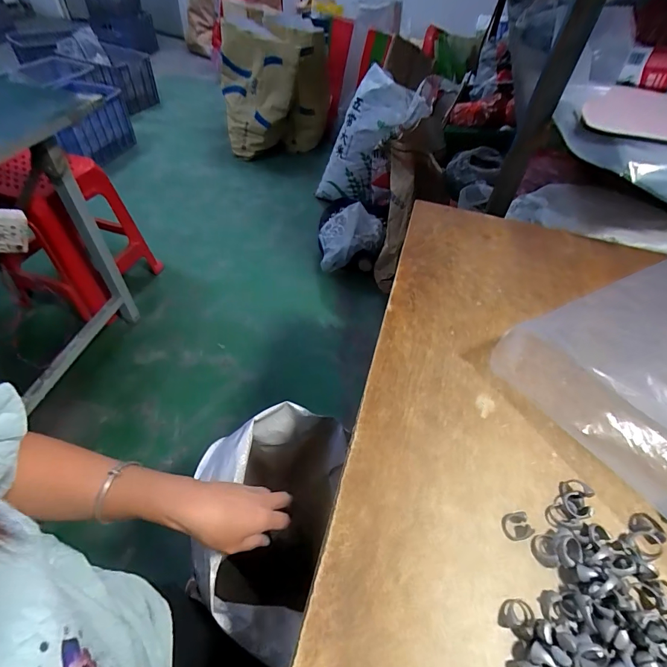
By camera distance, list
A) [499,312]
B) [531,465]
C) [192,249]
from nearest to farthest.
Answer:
[531,465] → [499,312] → [192,249]

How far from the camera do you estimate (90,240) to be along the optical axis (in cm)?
119.1

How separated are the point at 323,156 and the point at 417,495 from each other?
7.288 feet

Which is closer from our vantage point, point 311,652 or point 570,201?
point 311,652

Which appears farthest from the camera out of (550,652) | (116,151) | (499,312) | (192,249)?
(116,151)

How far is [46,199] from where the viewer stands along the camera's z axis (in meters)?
1.10

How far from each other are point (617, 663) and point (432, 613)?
0.13 meters

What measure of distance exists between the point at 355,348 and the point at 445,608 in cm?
102.9

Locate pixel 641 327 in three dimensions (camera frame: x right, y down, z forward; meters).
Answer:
(0.402, -0.007, 0.474)

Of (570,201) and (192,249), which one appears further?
(192,249)

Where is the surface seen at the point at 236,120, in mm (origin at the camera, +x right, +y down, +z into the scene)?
(-552, -1216, 2076)

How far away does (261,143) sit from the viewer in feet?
7.02

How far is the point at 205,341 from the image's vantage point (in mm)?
1370

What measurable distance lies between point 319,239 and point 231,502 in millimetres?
1342

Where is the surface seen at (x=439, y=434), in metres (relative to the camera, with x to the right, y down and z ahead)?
(0.114, 0.109, 0.393)

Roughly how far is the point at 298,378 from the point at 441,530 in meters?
0.93

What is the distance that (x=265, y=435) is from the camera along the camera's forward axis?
1.903ft

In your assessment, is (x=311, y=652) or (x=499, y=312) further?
(x=499, y=312)

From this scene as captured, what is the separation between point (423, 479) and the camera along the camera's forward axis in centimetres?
36.2

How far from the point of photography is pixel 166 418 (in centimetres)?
115.6

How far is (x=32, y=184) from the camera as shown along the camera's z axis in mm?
1086

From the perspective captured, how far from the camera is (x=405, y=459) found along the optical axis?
0.37 metres

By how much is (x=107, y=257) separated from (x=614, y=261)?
1405mm
